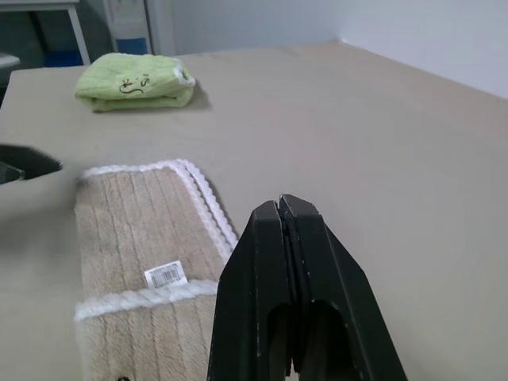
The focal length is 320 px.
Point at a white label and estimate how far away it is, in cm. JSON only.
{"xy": [165, 276], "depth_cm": 21.4}
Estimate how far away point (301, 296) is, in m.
0.062
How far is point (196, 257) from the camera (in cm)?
22.8
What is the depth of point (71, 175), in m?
0.318
